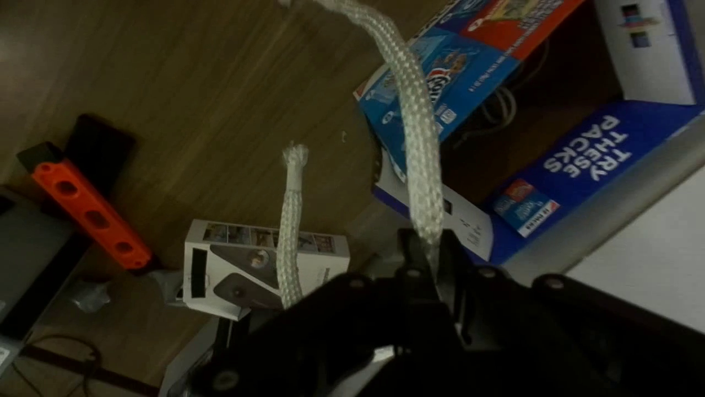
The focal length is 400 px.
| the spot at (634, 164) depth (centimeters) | 35 |
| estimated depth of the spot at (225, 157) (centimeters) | 55 |
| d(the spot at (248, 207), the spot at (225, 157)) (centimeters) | 8 |
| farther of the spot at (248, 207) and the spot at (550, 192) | spot at (248, 207) |
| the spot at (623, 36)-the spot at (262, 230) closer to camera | spot at (623, 36) |
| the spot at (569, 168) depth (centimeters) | 40 |
